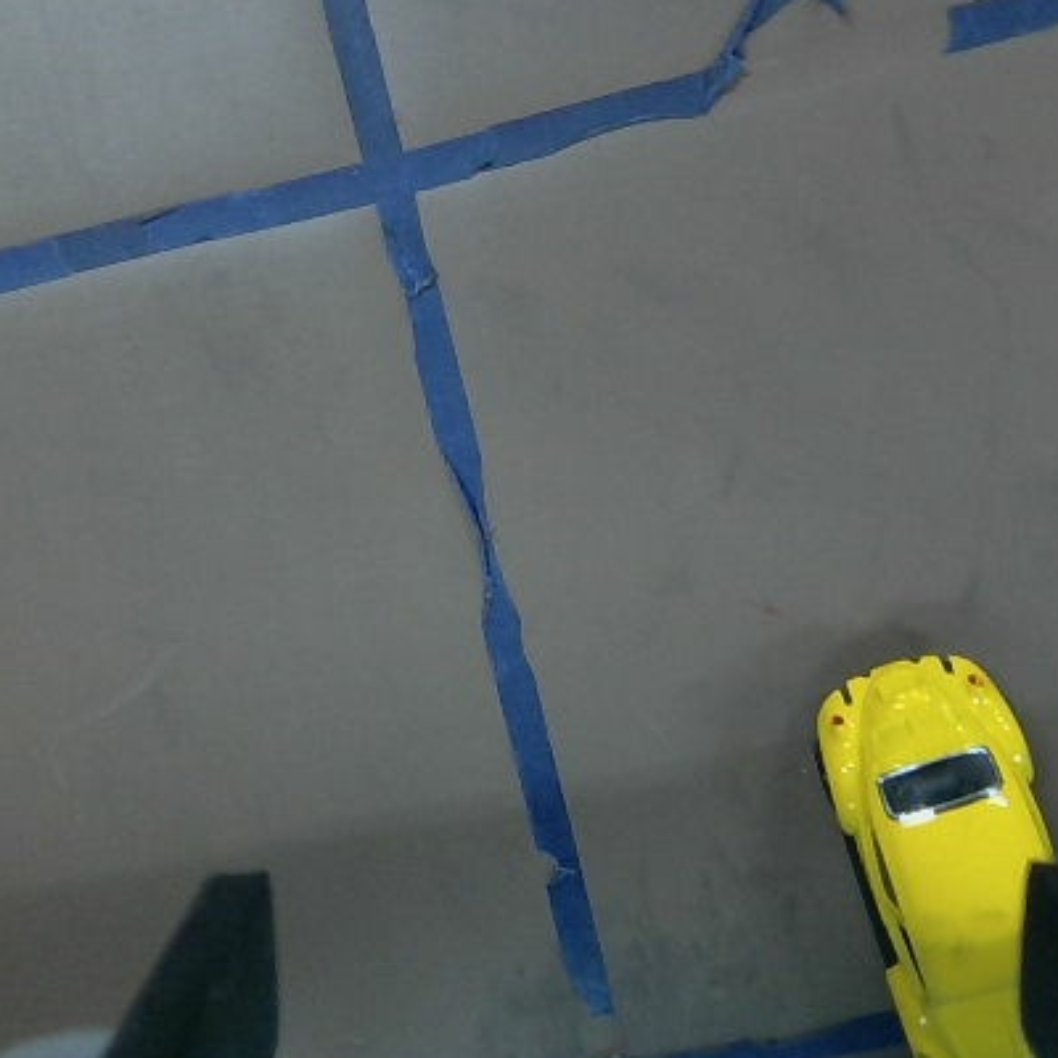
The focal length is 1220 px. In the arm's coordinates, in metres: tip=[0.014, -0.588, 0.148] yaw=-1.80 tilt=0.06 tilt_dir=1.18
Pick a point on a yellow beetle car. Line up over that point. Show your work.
Yellow beetle car: at (924, 757)
Where the gripper would land: (634, 637)
Offset right in the image: about 0.065 m
Offset up in the image: about -0.021 m
Image right, in the arm's axes = (cos(yaw), sin(yaw)) = (cos(-1.80), sin(-1.80)) = (-0.227, -0.974)
Image up, in the arm's axes = (-sin(yaw), cos(yaw)) = (0.974, -0.227)
Move = offset right * image right + offset up * image up = 0.065 * (-0.227, -0.974) + (-0.021) * (0.974, -0.227) = (-0.035, -0.059) m
New position = tip + move = (0.014, -0.588) + (-0.035, -0.059) = (-0.021, -0.647) m
Length of the move = sqrt((-0.035)^2 + (-0.059)^2) = 0.069 m
Lined up before moving (within 0.02 m)? 0.069 >= 0.02, so no
